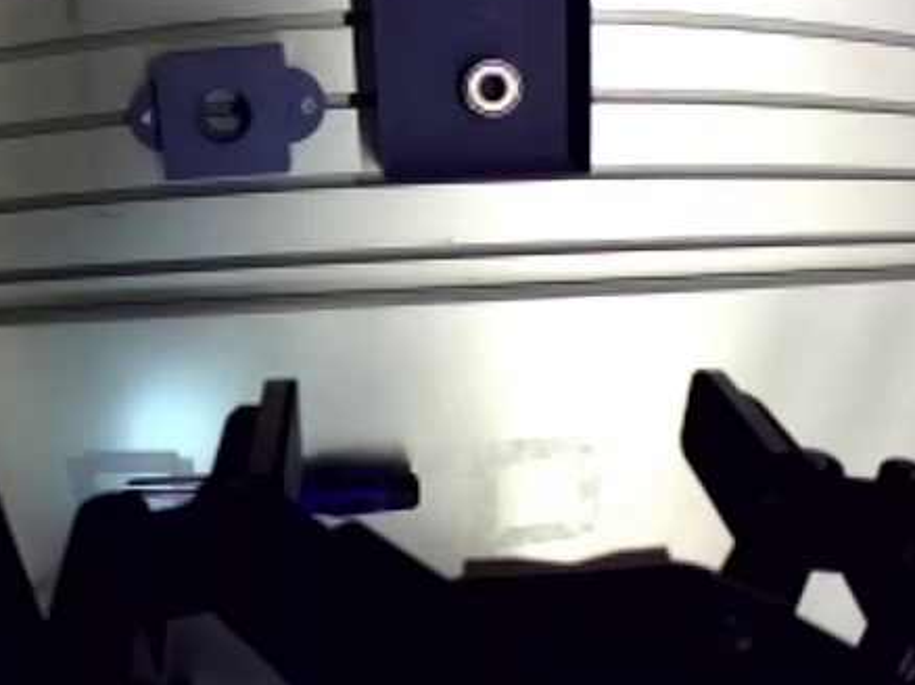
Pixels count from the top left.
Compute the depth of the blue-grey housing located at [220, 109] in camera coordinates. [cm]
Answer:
From the lens, the blue-grey housing located at [220, 109] is about 46.7 centimetres away.
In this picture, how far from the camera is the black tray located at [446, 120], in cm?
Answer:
The black tray located at [446, 120] has a depth from the camera of 47.1 centimetres.
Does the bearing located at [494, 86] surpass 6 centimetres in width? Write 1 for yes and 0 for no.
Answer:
0
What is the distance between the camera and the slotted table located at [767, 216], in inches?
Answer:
The distance from the camera to the slotted table located at [767, 216] is 19.7 inches.
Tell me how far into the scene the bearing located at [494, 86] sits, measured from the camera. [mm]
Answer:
The camera sees the bearing located at [494, 86] at a depth of 460 millimetres.
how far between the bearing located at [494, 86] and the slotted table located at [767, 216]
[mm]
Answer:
A straight line from the bearing located at [494, 86] to the slotted table located at [767, 216] would be 217 millimetres long.
